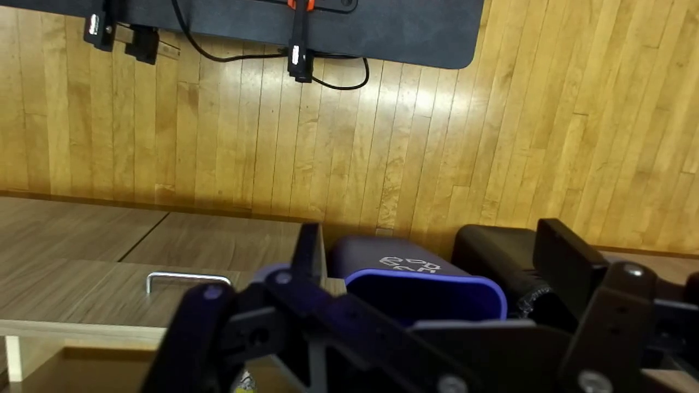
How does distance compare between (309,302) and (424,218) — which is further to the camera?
(424,218)

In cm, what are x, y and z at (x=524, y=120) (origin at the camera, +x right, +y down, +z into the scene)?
(55.5, -24.6, 129.2)

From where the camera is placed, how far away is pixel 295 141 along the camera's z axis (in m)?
1.25

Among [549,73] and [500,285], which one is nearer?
[500,285]

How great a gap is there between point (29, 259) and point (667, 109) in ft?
5.85

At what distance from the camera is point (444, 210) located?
135.0cm

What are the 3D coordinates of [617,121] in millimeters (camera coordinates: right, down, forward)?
(875, -246, 1321)

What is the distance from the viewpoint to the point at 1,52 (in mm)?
1066

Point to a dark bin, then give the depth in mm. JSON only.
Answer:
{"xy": [494, 250], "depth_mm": 1122}

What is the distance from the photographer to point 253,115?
3.978ft

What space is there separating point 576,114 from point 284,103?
93.7cm

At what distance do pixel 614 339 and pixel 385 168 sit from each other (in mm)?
1219

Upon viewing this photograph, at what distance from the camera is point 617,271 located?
12.0 centimetres

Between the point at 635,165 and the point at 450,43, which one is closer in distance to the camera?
the point at 450,43

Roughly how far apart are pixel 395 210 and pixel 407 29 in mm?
922

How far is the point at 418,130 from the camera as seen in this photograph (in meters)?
1.27

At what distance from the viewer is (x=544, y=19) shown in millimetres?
1206

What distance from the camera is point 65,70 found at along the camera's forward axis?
43.49 inches

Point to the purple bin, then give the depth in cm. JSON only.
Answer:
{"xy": [393, 258], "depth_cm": 101.2}
